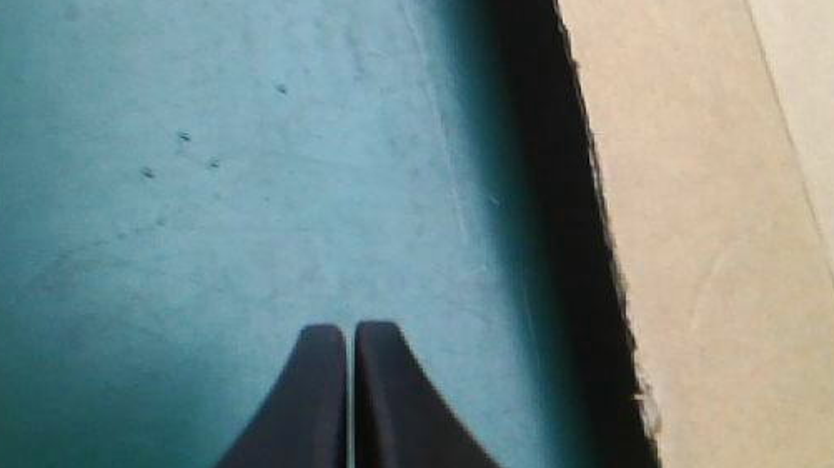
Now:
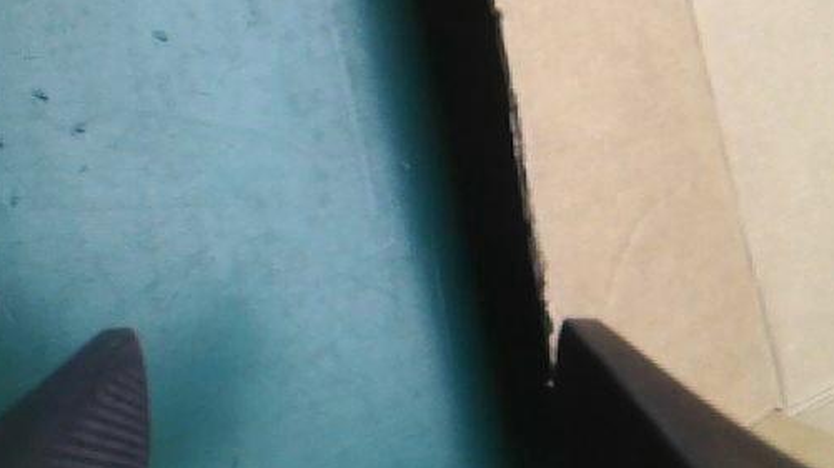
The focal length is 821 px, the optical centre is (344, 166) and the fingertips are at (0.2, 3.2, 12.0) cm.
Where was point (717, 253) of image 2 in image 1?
[803, 289]
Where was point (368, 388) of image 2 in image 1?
[463, 402]
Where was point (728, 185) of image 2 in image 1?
[812, 226]
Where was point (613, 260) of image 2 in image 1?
[694, 288]
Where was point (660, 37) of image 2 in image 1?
[736, 89]
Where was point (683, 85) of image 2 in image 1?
[761, 132]
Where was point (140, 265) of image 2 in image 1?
[262, 279]
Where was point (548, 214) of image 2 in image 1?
[628, 241]
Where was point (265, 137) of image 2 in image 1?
[369, 174]
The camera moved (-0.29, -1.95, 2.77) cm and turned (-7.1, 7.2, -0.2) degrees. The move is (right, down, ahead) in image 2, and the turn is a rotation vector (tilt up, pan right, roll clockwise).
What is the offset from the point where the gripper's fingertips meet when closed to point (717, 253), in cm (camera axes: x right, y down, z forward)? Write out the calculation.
Match in image 1: (803, 289)
Lens distortion: small
Without the rotation = (803, 289) rotated by (7.1, -7.2, 0.2) degrees = (672, 183)
Parallax in y = 183 - 253 = -70 px
Pixels from centre = 183 - 166 = 17 px
Depth = (focal length * move down - pixels from centre * move ahead) / parallax = (821 * (-1.95) - 17 * 2.77) / (-70) = (-1600.95 - 47.09) / (-70) = -1648.04 / (-70) = 23.5 cm
Right of the camera = (x - centre x) * depth / focal length = (717 - 344) * 23.5 / 821 = 10.7 cm
Down from the camera = (y - centre y) * depth / focal length = (253 - 166) * 23.5 / 821 = 2.5 cm
Offset = (right, down, depth) - fingertips = (10.7, 2.5, 23.5) - (0.2, 3.2, 12.0) = (10.5, -0.7, 11.5) cm
Between the fingers? no
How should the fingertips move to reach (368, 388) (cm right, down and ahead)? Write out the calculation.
Match in image 1: (463, 402)
Lens distortion: small
Without the rotation = (463, 402) rotated by (7.1, -7.2, 0.2) degrees = (356, 293)
Parallax in y = 293 - 388 = -95 px
Pixels from centre = 293 - 166 = 127 px
Depth = (focal length * move down - pixels from centre * move ahead) / parallax = (821 * (-1.95) - 127 * 2.77) / (-95) = (-1600.95 - 351.79) / (-95) = -1952.74 / (-95) = 20.6 cm
Right of the camera = (x - centre x) * depth / focal length = (368 - 344) * 20.6 / 821 = 0.6 cm
Down from the camera = (y - centre y) * depth / focal length = (388 - 166) * 20.6 / 821 = 5.6 cm
Offset = (right, down, depth) - fingertips = (0.6, 5.6, 20.6) - (0.2, 3.2, 12.0) = (0.4, 2.4, 8.6) cm
Between the fingers? no
